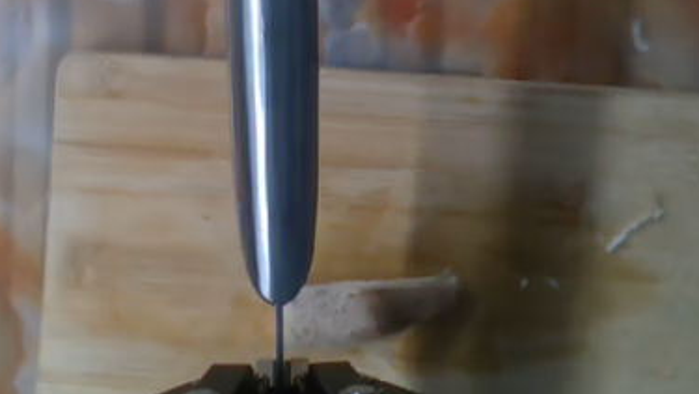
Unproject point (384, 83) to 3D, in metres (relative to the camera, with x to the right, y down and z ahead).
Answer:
(0.015, -0.047, 0.345)

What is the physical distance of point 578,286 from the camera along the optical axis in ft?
1.177

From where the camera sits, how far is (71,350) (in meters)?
0.349

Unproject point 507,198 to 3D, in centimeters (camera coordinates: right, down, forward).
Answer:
(6.5, 0.1, 35.3)

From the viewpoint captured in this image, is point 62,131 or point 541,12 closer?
point 62,131

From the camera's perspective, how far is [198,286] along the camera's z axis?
349 millimetres

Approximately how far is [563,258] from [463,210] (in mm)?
46

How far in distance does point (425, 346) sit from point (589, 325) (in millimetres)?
68

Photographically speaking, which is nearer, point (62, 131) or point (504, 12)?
point (62, 131)

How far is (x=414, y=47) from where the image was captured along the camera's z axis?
360 mm

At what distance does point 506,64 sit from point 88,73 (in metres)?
0.176

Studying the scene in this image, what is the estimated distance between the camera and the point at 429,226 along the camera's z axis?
0.352 meters

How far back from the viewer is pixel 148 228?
345 millimetres

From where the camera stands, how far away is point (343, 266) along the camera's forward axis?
1.153 feet

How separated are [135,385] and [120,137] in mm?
103

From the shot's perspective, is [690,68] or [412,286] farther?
[690,68]

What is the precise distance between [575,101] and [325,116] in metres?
0.103

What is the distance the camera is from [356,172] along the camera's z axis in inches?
13.69

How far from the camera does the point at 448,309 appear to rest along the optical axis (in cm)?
35.2

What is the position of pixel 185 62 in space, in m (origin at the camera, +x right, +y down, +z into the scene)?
(-0.067, -0.055, 0.338)

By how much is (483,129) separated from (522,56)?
40 millimetres
